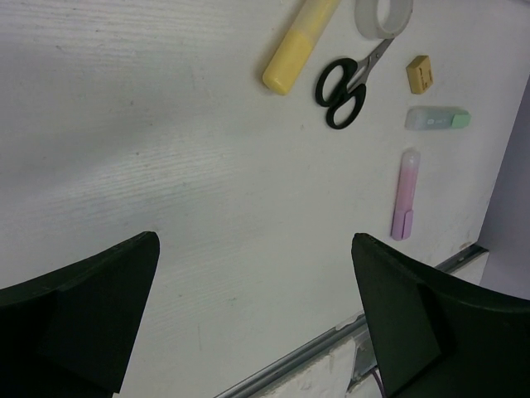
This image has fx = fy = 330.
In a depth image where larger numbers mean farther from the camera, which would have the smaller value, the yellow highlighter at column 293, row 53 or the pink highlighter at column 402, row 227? The yellow highlighter
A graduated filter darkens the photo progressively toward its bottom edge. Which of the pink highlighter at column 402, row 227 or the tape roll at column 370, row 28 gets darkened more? The pink highlighter
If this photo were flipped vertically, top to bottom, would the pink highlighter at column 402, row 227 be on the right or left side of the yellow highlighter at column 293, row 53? Right
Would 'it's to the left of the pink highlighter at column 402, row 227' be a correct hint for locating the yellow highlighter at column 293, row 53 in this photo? Yes
